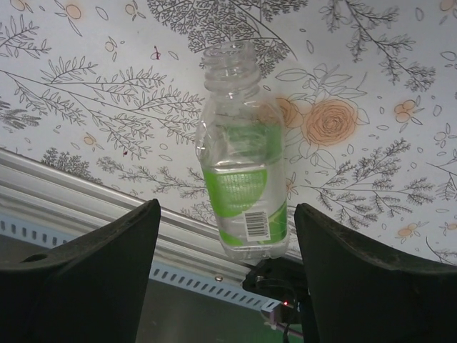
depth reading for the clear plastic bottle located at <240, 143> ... 6.6 inches
